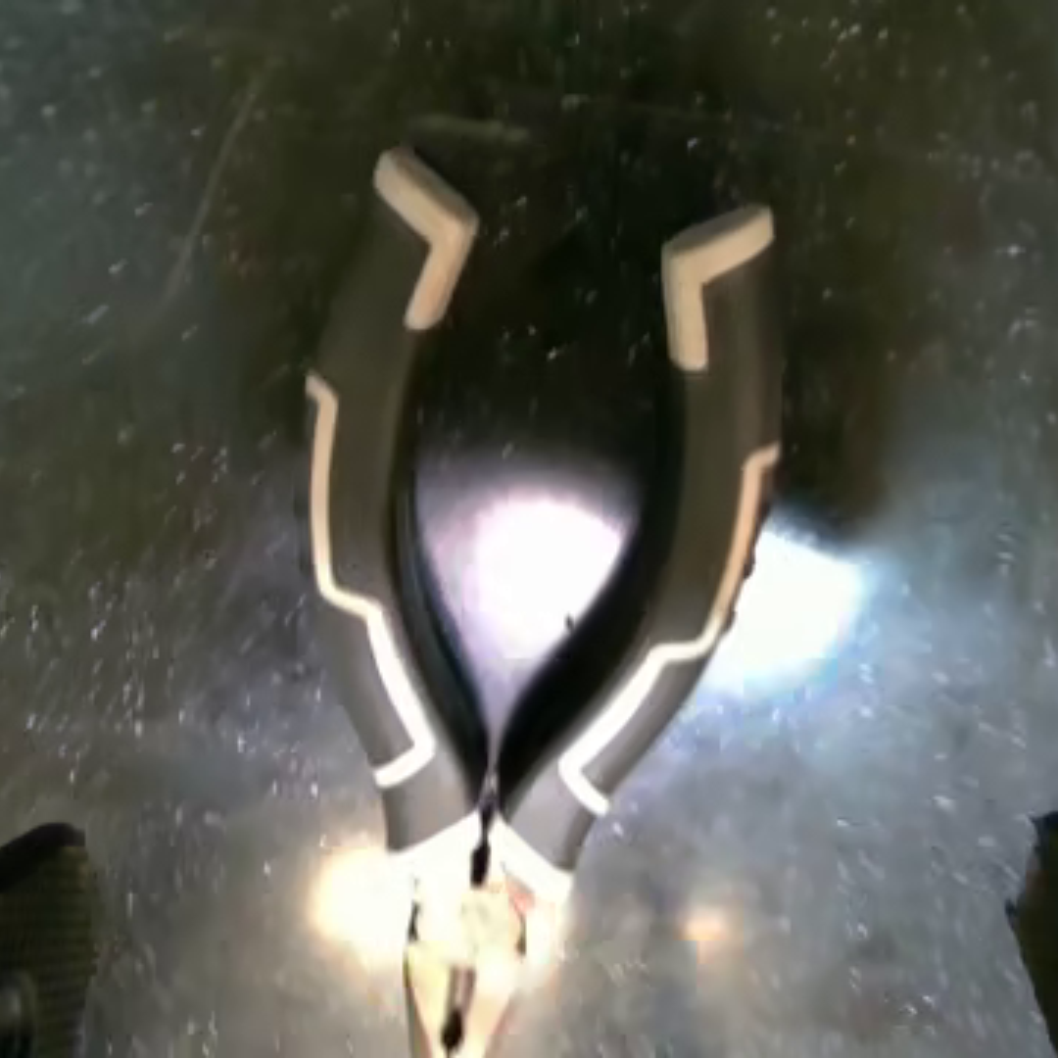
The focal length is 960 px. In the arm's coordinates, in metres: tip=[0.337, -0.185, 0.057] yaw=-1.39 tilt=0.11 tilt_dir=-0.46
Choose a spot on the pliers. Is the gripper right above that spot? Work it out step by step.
Pliers: at (486, 818)
Where the gripper would land: (536, 661)
Gap right in the image ≈ -0.008 m
Gap up in the image ≈ -0.022 m
Image right, in the arm's axes = (cos(yaw), sin(yaw)) = (cos(-1.39), sin(-1.39)) = (0.180, -0.984)
Image up, in the arm's axes = (-sin(yaw), cos(yaw)) = (0.984, 0.180)
Move = gap right × image right + gap up × image up = -0.008 × (0.180, -0.984) + (-0.022) × (0.984, 0.180) = (-0.023, 0.004) m
Goal = tip + move = (0.337, -0.185) + (-0.023, 0.004) = (0.314, -0.181) m
Length of the move = √((-0.023)² + 0.004²) = 0.023 m
Lined up (within 0.02 m)? 0.023 ≥ 0.02, so no
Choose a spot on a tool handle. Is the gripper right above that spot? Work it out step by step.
Tool handle: at (715, 263)
Where the gripper would land: (536, 661)
Gap right in the image ≈ 0.020 m
Gap up in the image ≈ 0.057 m
Image right, in the arm's axes = (cos(yaw), sin(yaw)) = (cos(-1.39), sin(-1.39)) = (0.180, -0.984)
Image up, in the arm's axes = (-sin(yaw), cos(yaw)) = (0.984, 0.180)
Move = gap right × image right + gap up × image up = 0.020 × (0.180, -0.984) + 0.057 × (0.984, 0.180) = (0.060, -0.009) m
Goal = tip + move = (0.337, -0.185) + (0.060, -0.009) = (0.397, -0.194) m
Length of the move = √(0.060² + (-0.009)²) = 0.061 m
Lined up (within 0.02 m)? 0.061 ≥ 0.02, so no
